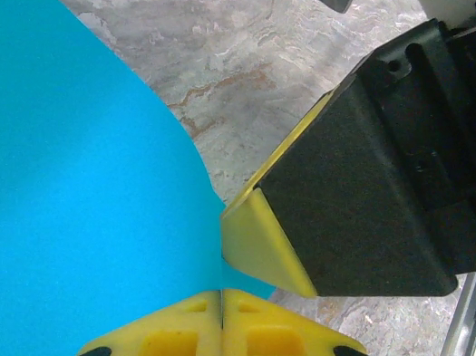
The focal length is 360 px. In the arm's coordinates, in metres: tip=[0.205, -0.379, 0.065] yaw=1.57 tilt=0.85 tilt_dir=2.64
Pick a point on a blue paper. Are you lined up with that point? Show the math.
Blue paper: pixel (70, 206)
Going straight down, the gripper lands at: (158, 300)
Offset right in the image ≈ -0.034 m
Offset up in the image ≈ 0.033 m
Image right, in the arm's axes = (cos(yaw), sin(yaw)) = (cos(1.57), sin(1.57)) = (0.001, 1.000)
Image up, in the arm's axes = (-sin(yaw), cos(yaw)) = (-1.000, 0.001)
Move = offset right × image right + offset up × image up = -0.034 × (0.001, 1.000) + 0.033 × (-1.000, 0.001) = (-0.033, -0.034) m
New position = tip + move = (0.205, -0.379) + (-0.033, -0.034) = (0.172, -0.413) m
Distance to move = √((-0.033)² + (-0.034)²) = 0.047 m
Lined up (within 0.02 m)? 0.047 ≥ 0.02, so no
